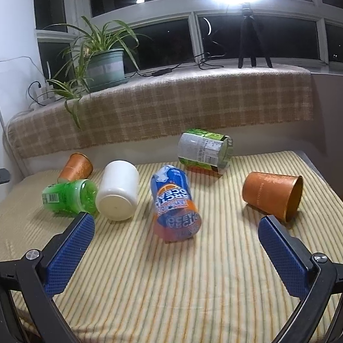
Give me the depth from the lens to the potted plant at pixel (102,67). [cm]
about 54.7 centimetres
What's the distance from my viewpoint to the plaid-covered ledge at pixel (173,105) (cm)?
about 46.4 centimetres
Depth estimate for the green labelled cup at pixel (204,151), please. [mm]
about 402 millimetres
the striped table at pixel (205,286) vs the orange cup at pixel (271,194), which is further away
the orange cup
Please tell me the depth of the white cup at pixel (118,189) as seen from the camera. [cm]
about 31.1 centimetres
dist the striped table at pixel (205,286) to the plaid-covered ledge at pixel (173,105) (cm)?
about 38.3 centimetres
